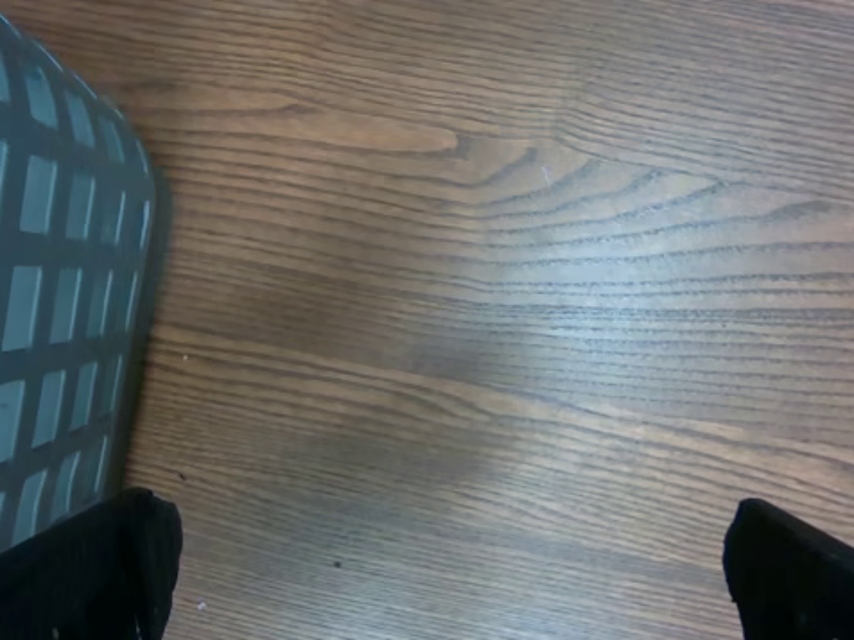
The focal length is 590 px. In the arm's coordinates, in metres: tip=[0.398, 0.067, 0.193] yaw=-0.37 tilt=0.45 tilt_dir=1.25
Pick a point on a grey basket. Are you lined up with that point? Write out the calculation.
Grey basket: at (17, 212)
Going straight down, the gripper lands at: (450, 385)
Offset right in the image: about -0.124 m
Offset up in the image: about 0.062 m
Image right, in the arm's axes = (cos(yaw), sin(yaw)) = (cos(-0.37), sin(-0.37)) = (0.932, -0.362)
Image up, in the arm's axes = (-sin(yaw), cos(yaw)) = (0.362, 0.932)
Move = offset right * image right + offset up * image up = -0.124 * (0.932, -0.362) + 0.062 * (0.362, 0.932) = (-0.093, 0.103) m
Target = tip + move = (0.398, 0.067) + (-0.093, 0.103) = (0.305, 0.170) m
Length of the move = sqrt((-0.093)^2 + 0.103^2) = 0.139 m
Lined up (within 0.02 m)? 0.139 >= 0.02, so no
